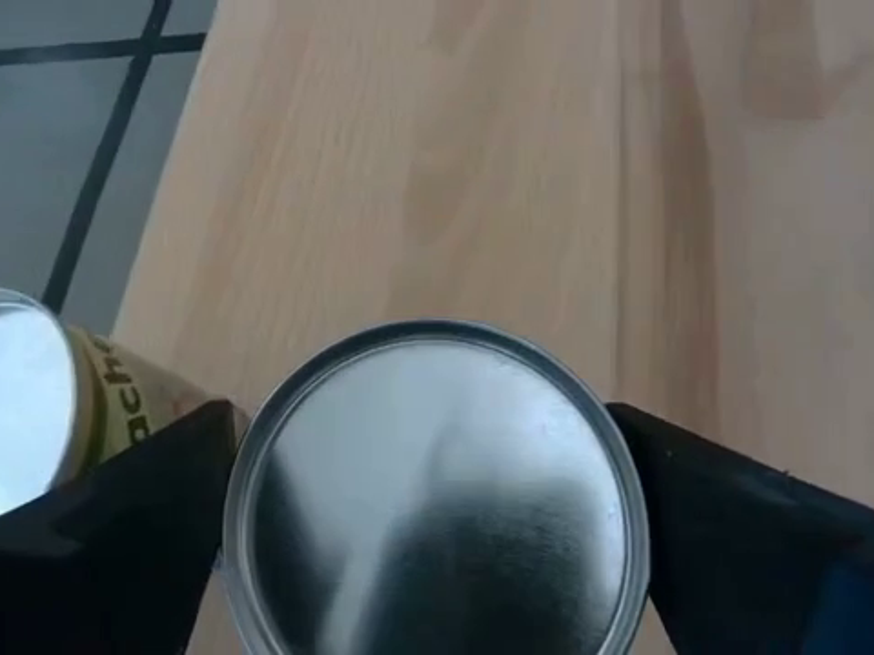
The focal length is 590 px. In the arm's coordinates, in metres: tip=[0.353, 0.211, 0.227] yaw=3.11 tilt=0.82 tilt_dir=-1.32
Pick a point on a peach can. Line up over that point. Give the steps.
Peach can: at (432, 490)
Going straight down, the gripper lands at: (431, 436)
Error right in the picture: about 0.002 m
Error up in the picture: about -0.013 m
Picture right, in the arm's axes = (cos(yaw), sin(yaw)) = (cos(3.11), sin(3.11)) = (-1.000, 0.032)
Picture up, in the arm's axes = (-sin(yaw), cos(yaw)) = (-0.032, -1.000)
Move = error right * picture right + error up * picture up = 0.002 * (-1.000, 0.032) + (-0.013) * (-0.032, -1.000) = (-0.002, 0.013) m
New position = tip + move = (0.353, 0.211) + (-0.002, 0.013) = (0.351, 0.224) m
Distance to move = sqrt((-0.002)^2 + 0.013^2) = 0.013 m
Already lined up (within 0.02 m)? 0.013 < 0.02, so yes
